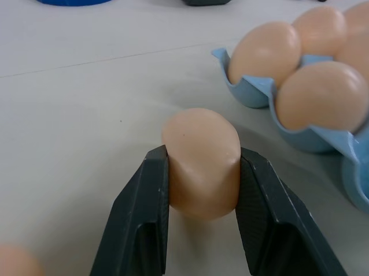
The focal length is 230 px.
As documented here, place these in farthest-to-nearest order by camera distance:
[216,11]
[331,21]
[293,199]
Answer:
1. [216,11]
2. [331,21]
3. [293,199]

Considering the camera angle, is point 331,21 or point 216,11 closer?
point 331,21

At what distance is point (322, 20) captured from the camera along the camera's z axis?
0.434 feet

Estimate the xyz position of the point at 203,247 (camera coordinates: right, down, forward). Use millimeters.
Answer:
(7, 42, 86)

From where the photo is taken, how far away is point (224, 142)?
0.09 meters

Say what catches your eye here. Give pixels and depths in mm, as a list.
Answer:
- loose egg (201, 163): 83 mm

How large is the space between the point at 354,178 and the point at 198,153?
0.215ft

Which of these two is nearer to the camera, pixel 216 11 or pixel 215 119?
pixel 215 119

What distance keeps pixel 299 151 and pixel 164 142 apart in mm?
87

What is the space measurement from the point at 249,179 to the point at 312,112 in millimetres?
54

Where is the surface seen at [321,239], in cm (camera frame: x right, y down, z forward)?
(3.7, 2.8, 6.0)

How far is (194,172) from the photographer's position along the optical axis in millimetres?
82

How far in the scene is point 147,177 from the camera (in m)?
0.07

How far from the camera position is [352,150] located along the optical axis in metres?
0.09

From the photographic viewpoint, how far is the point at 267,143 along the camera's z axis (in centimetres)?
13.8

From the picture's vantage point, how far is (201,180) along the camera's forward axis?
81 mm

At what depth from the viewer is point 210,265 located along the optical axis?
8.3cm
